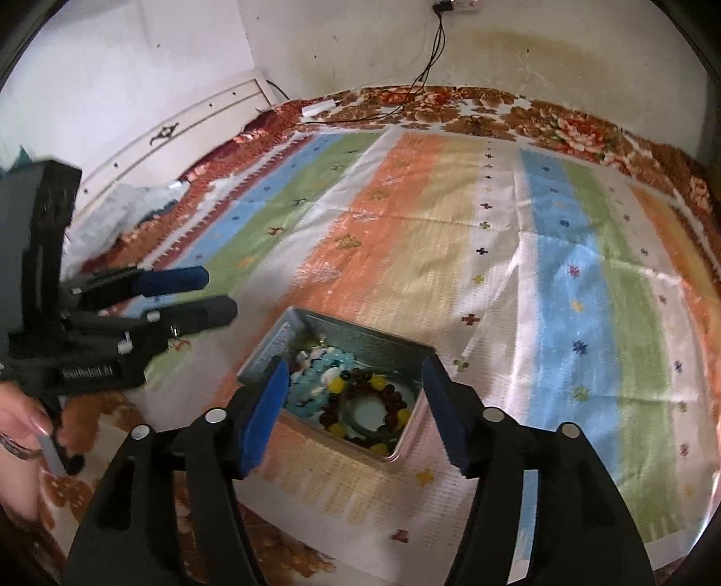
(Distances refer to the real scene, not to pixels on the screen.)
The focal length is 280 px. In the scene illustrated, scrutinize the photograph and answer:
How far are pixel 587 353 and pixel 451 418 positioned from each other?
262 millimetres

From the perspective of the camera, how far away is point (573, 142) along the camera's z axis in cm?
55.0

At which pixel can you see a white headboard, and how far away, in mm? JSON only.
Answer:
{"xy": [180, 131], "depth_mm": 777}

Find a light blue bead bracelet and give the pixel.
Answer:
(311, 383)

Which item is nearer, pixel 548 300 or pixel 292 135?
pixel 548 300

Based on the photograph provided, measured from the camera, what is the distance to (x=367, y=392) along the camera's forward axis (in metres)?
0.238

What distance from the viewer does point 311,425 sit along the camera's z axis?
0.548 ft

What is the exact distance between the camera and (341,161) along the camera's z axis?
599 millimetres

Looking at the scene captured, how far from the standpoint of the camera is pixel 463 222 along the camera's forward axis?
0.388 metres

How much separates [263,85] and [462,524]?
62.81 inches

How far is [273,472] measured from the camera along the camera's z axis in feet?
0.665

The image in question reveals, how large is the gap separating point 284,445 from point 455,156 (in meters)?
0.621

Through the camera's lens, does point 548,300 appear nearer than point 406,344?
No

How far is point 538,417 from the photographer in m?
0.198

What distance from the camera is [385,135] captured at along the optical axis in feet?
2.218

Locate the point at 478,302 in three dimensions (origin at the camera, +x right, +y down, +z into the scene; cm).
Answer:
(13.5, 0.8, 29.5)

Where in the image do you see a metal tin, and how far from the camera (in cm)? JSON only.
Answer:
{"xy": [289, 334], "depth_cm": 25.3}

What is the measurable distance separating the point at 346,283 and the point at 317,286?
1.46 inches

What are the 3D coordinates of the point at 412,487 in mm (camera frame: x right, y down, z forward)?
(42, 152, 178)

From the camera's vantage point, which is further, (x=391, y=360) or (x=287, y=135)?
(x=287, y=135)
